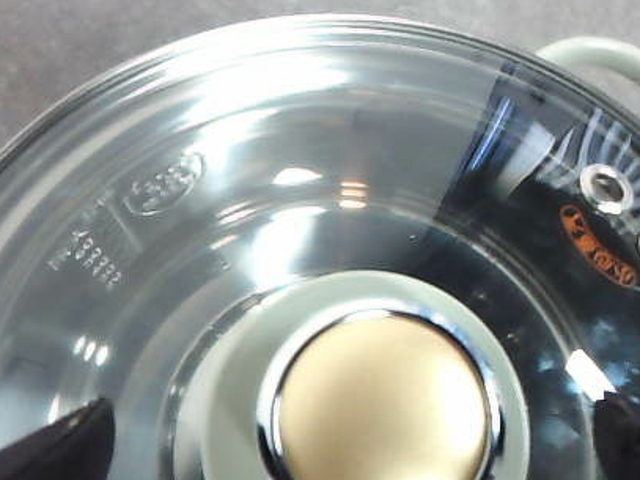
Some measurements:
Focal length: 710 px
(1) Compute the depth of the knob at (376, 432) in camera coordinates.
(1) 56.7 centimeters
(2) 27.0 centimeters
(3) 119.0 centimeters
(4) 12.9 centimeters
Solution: (4) 12.9 centimeters
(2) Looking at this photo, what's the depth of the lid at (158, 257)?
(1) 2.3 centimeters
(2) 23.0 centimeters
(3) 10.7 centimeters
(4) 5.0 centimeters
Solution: (2) 23.0 centimeters
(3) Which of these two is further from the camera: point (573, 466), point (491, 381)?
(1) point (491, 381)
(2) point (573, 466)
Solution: (2) point (573, 466)
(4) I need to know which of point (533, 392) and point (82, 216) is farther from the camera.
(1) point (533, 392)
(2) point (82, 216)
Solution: (1) point (533, 392)
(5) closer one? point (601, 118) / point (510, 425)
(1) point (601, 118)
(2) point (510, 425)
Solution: (2) point (510, 425)
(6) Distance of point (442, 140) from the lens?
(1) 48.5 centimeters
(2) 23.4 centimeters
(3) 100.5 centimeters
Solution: (2) 23.4 centimeters
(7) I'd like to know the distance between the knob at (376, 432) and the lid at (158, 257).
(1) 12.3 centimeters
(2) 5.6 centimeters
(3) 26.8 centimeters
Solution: (1) 12.3 centimeters
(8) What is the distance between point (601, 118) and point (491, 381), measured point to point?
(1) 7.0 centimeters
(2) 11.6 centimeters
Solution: (2) 11.6 centimeters
